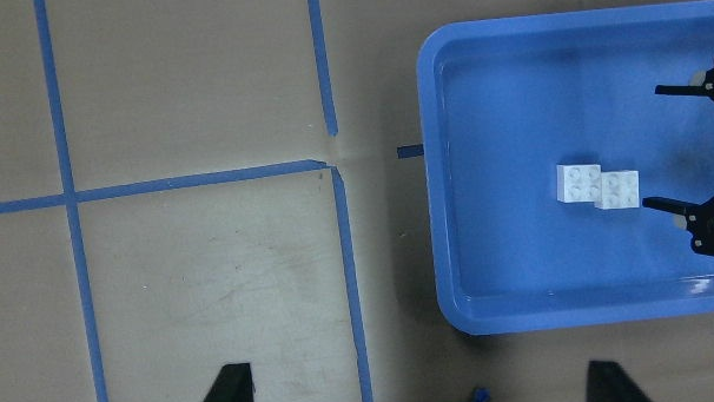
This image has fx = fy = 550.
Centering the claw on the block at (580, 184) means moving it 6.2 in right and 0.4 in up.
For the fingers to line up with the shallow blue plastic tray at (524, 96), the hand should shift 4.5 in right.
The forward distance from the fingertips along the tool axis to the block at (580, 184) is 12.5 in.
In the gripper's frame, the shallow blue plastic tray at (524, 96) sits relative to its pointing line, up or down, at 3.4 in up.
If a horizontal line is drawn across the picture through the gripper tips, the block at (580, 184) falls above it.
